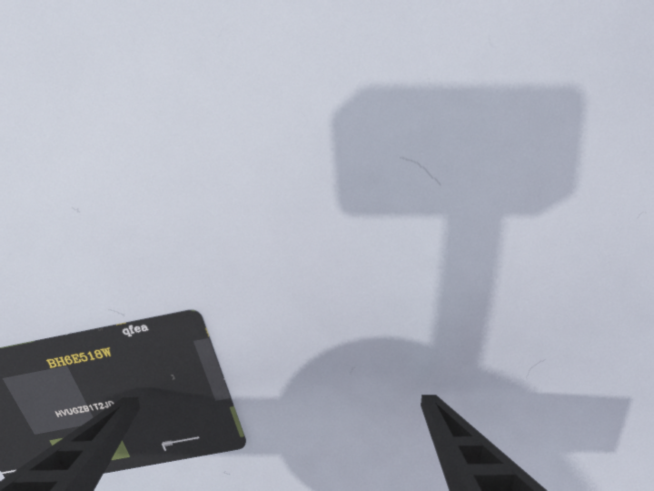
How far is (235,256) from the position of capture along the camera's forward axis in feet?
0.355

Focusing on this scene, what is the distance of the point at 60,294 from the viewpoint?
0.111 meters

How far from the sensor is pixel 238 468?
0.436 ft

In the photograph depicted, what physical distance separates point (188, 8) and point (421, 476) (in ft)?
0.524

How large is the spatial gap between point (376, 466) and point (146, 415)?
0.080m

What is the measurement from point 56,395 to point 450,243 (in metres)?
0.132

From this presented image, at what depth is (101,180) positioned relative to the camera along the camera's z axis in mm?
101

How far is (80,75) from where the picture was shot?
9.3 centimetres

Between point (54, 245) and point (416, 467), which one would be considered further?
point (416, 467)

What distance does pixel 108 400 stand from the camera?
122mm

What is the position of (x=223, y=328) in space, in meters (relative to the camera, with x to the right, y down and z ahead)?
(-0.031, 0.025, 0.115)

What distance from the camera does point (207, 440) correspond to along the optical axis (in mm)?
128

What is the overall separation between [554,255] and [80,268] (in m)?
0.136

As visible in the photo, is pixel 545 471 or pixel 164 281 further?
pixel 545 471

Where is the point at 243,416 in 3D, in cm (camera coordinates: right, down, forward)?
(-2.8, 5.7, 12.6)

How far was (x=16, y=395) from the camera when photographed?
0.121 metres
